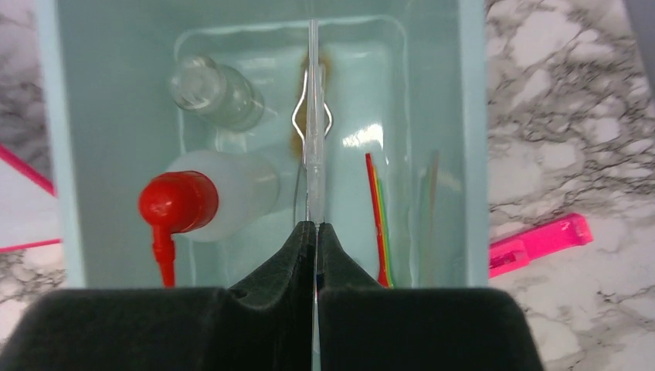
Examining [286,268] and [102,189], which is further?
[102,189]

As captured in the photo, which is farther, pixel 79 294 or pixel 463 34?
pixel 463 34

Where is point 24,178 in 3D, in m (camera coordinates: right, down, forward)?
(-0.211, -0.006, 0.229)

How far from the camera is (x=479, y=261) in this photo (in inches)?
6.22

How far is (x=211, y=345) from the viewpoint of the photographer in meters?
0.034

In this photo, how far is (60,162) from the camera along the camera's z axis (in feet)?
0.548

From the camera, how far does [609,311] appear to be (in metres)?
0.299

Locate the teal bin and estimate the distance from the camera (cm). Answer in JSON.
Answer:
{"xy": [473, 115], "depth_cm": 15.2}

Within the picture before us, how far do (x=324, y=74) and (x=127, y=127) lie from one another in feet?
0.520

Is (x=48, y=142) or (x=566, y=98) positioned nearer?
(x=566, y=98)

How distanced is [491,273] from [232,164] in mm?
233

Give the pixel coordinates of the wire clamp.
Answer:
(298,115)

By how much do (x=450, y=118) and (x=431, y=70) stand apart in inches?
1.74

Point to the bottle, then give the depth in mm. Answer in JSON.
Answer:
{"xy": [231, 197], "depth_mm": 204}

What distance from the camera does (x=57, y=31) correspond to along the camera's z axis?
6.39 inches

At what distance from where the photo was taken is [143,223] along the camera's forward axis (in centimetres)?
21.7

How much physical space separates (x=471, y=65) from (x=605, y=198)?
9.25 inches

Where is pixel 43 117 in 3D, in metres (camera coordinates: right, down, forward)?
(-0.273, -0.066, 0.317)

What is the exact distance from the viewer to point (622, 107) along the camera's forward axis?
0.283m

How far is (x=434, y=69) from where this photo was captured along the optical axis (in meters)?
0.189
